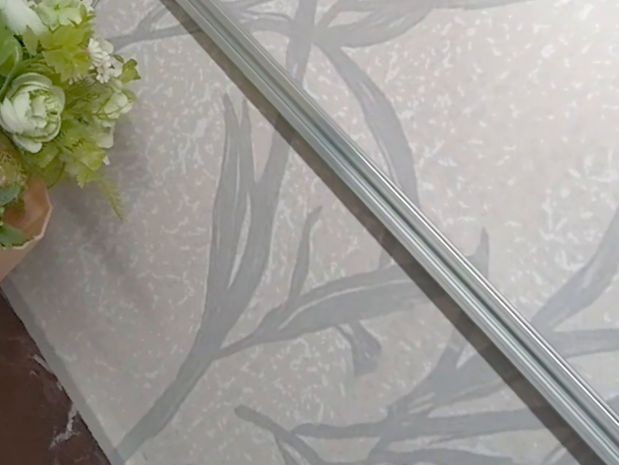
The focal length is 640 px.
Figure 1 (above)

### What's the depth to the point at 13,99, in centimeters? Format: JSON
{"result_cm": 47.4}

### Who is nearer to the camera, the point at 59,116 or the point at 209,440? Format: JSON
{"result": "point at 59,116"}

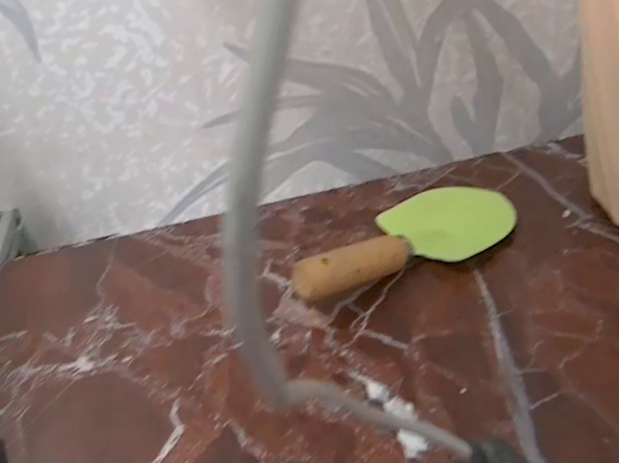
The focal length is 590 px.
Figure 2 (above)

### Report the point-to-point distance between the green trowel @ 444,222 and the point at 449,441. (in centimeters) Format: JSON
{"result_cm": 17.3}

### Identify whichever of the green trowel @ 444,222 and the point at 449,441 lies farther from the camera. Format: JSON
{"result": "green trowel @ 444,222"}

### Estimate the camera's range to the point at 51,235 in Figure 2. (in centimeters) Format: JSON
{"result_cm": 53.4}

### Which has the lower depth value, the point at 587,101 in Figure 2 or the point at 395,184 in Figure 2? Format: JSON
{"result": "point at 587,101 in Figure 2"}

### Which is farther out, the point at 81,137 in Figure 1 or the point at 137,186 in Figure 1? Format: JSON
{"result": "point at 137,186 in Figure 1"}

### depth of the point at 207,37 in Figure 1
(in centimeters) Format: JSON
{"result_cm": 69.4}

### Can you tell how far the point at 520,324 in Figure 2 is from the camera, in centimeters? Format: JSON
{"result_cm": 36.5}

